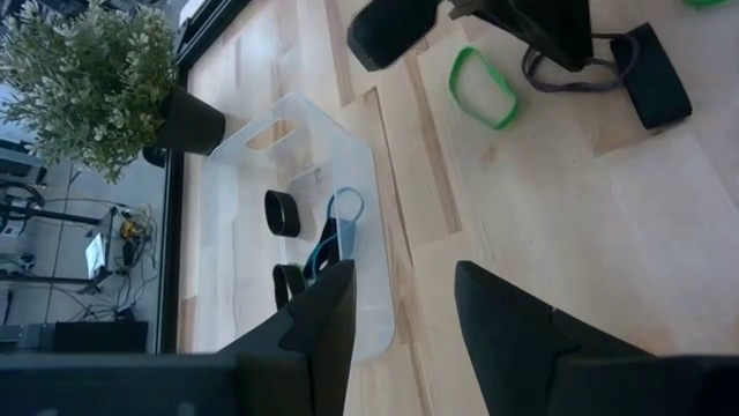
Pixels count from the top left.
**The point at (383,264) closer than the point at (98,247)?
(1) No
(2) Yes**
2

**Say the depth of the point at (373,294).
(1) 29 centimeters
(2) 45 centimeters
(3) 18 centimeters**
1

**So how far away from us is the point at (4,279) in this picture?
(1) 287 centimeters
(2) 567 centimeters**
1

